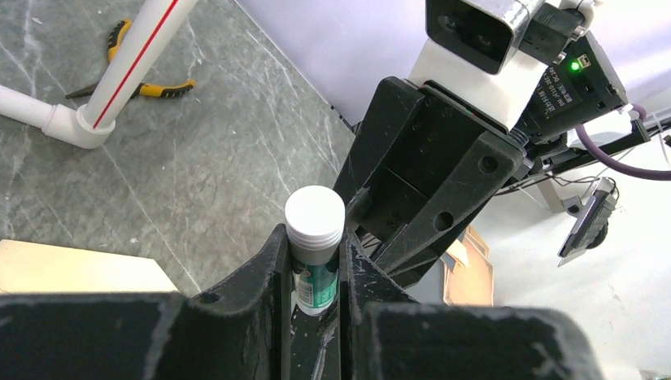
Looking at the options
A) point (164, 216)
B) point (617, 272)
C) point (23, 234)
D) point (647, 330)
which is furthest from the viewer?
point (647, 330)

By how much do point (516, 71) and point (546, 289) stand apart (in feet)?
5.15

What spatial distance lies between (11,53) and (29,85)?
37mm

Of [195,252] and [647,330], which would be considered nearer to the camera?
[195,252]

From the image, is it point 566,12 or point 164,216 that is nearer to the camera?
point 566,12

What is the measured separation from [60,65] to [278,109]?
1.054 feet

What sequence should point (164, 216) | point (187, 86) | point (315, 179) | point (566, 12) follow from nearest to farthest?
point (566, 12), point (164, 216), point (187, 86), point (315, 179)

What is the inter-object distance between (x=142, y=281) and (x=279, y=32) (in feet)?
1.93

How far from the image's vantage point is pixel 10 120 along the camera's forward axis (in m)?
0.33

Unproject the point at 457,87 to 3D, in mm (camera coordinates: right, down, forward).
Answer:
(61, -51, 176)

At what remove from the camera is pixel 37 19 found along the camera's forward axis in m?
0.38

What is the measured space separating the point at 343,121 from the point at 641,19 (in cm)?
57.6

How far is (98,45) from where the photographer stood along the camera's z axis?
16.76 inches

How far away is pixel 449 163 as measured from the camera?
182mm

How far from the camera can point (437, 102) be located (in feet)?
0.57

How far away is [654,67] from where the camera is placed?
66.4cm

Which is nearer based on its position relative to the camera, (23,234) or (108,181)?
(23,234)

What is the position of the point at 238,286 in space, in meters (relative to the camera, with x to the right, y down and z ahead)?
(-0.023, 0.023, 0.083)

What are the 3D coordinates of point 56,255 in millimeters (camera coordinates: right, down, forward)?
(-250, 58, 310)

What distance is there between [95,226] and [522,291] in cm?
157.0

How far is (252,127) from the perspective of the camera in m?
0.57

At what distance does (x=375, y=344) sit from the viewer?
0.03 m

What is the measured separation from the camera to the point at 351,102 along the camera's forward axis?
816 millimetres
